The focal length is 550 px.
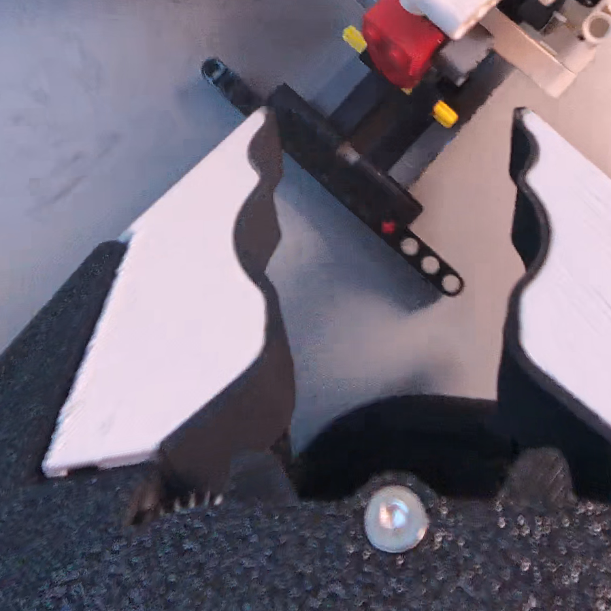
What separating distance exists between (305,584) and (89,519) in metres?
0.024

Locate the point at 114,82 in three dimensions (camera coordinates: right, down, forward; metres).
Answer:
(-0.060, -0.074, 0.178)

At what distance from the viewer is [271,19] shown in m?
0.171

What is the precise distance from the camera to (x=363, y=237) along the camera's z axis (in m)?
0.170

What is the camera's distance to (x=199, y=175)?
0.356 feet

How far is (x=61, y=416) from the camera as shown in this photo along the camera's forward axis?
76 mm

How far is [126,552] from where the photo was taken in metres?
0.060

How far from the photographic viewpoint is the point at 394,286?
0.556ft

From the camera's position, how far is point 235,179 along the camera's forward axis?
10.6 cm

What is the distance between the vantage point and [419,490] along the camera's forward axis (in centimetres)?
15.2

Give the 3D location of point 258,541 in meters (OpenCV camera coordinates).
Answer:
(-0.003, 0.020, 0.059)

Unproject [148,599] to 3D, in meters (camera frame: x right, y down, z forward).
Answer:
(-0.012, 0.023, 0.057)

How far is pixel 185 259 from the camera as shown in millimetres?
92
